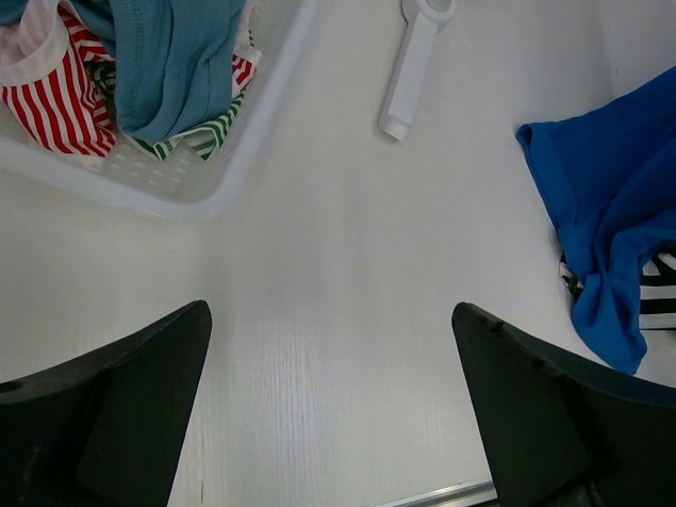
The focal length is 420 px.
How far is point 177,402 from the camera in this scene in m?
0.118

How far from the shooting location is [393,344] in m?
0.402

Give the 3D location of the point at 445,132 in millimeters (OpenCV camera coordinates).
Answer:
(123, -138, 473)

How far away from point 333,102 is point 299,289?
0.648 feet

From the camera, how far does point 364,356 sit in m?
0.390

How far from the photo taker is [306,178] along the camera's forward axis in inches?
15.91

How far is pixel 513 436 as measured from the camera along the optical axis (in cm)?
10.0

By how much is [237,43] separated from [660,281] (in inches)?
22.57

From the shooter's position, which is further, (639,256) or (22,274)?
(639,256)

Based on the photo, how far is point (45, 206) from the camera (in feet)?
1.065

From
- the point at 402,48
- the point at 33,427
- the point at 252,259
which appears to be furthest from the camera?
the point at 402,48

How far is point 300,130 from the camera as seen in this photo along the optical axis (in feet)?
1.352

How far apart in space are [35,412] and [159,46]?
29.6 centimetres

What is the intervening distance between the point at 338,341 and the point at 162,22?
28.7 cm

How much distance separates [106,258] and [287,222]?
154 millimetres

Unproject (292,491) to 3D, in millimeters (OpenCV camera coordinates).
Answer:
(-39, 201, 346)

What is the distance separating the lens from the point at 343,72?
0.442m

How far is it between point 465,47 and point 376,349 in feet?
1.257

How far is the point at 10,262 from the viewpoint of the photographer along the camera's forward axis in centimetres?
31.0

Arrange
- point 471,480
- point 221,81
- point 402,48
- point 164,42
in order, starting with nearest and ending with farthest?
point 164,42 → point 221,81 → point 471,480 → point 402,48

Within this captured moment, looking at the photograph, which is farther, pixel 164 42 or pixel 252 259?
pixel 252 259

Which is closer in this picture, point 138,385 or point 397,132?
point 138,385

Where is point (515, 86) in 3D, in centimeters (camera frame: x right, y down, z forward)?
(22.6, -21.2, 52.6)
